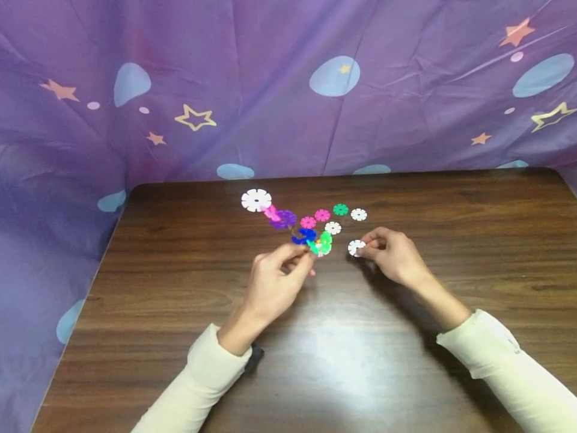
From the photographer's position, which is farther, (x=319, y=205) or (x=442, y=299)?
(x=319, y=205)

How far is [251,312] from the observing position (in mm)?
375

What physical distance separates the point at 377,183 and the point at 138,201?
560 mm

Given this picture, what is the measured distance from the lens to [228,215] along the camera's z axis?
0.66 meters

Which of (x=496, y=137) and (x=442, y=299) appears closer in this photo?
(x=442, y=299)

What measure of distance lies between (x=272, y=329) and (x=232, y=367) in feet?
0.47

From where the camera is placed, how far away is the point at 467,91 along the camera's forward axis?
0.44 m

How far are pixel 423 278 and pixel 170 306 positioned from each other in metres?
0.43

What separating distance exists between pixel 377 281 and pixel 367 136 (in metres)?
0.30

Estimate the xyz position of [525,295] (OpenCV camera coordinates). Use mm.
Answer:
(412, 151, 498)

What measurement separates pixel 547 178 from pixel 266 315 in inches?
28.09

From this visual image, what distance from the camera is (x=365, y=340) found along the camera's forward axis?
0.48m

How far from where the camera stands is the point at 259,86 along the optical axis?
441 millimetres

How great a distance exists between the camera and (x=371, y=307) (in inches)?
20.27

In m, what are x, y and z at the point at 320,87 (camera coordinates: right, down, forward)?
(0.048, -0.212, 0.434)

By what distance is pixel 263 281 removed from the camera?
37.1 centimetres

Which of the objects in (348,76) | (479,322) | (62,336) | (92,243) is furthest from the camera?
(92,243)

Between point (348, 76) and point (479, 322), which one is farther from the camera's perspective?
point (348, 76)

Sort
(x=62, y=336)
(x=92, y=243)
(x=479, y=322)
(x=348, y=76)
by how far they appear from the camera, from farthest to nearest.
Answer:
(x=92, y=243) → (x=62, y=336) → (x=348, y=76) → (x=479, y=322)

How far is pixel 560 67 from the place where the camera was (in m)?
0.40

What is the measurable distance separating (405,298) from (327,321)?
147 mm

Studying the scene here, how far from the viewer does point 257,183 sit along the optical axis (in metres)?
0.72

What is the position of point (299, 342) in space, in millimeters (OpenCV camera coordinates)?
(19, 232, 487)
